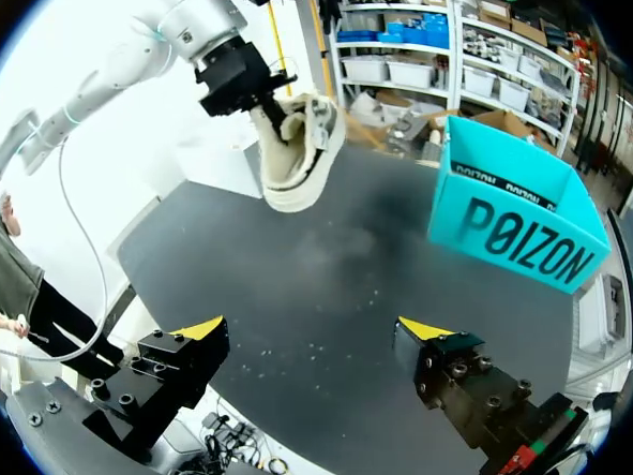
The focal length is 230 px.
Prompt: Checking: how far is pixel (160, 257) from my camera right now? Answer in mm. Answer in JSON.
Response: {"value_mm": 474}

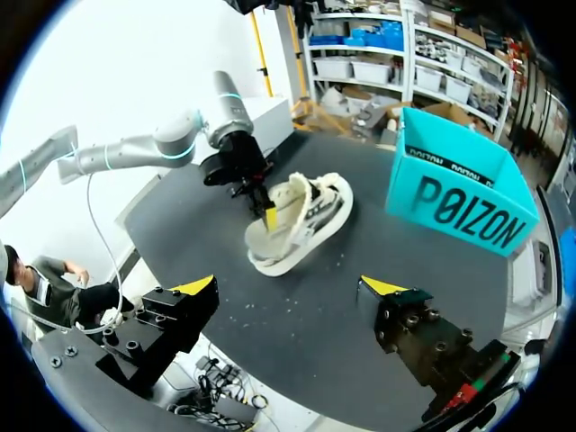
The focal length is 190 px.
Prompt: Checking: how far is pixel (301, 185) from my camera right now? Answer in mm. Answer in JSON.
Response: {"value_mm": 310}

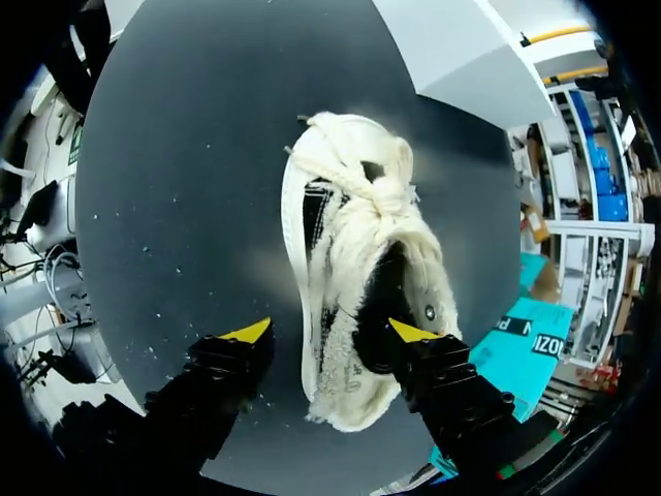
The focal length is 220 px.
Prompt: Checking: how far is pixel (210, 255) from my camera right now? Answer in mm. Answer in JSON.
Response: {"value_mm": 143}

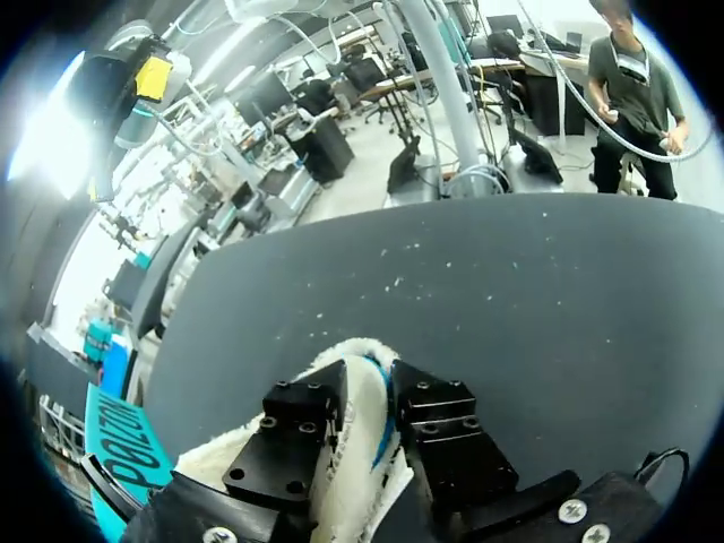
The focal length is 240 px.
Prompt: Checking: how far is pixel (312, 291) from my camera right now? Answer in mm. Answer in JSON.
Response: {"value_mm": 232}

